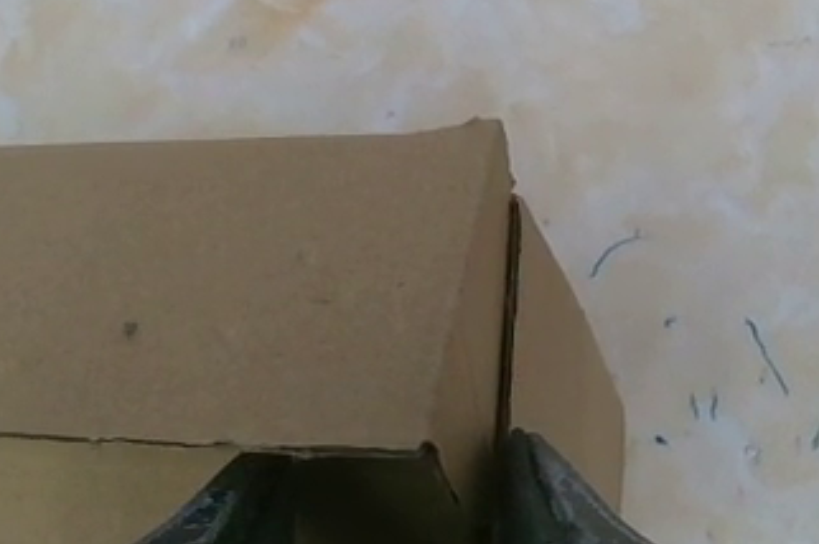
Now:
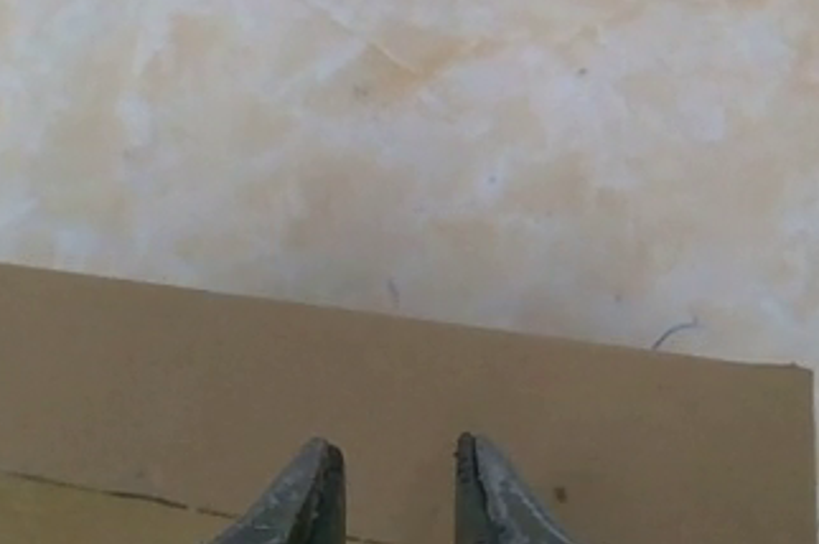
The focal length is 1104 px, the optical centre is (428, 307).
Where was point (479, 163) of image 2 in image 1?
[373, 99]
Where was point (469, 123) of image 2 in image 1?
[357, 57]
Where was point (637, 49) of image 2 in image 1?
out of view
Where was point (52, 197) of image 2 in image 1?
out of view
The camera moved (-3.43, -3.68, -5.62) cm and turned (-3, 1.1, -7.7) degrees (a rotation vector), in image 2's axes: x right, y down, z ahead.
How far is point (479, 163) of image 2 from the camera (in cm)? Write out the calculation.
Match in image 1: (373, 99)
Lens distortion: small
Corrected for the turn = (373, 99) rotated by (3, -1.1, 7.7) degrees = (384, 31)
Disparity in y = 31 - 163 = -132 px
Pixels from centre = 31 - 307 = -276 px
Depth = (focal length * move down - pixels from centre * move ahead) / disparity = (1104 * (-3.68) - (-276) * (-5.62)) / (-132) = (-4062.72 - 1551.12) / (-132) = -5613.84 / (-132) = 42.5 cm
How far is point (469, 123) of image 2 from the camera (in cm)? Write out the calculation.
Match in image 1: (357, 57)
Lens distortion: small
Corrected for the turn = (357, 57) rotated by (3, -1.1, 7.7) degrees = (373, -14)
Disparity in y = -14 - 123 = -137 px
Pixels from centre = -14 - 307 = -321 px
Depth = (focal length * move down - pixels from centre * move ahead) / disparity = (1104 * (-3.68) - (-321) * (-5.62)) / (-137) = (-4062.72 - 1804.02) / (-137) = -5866.74 / (-137) = 42.8 cm
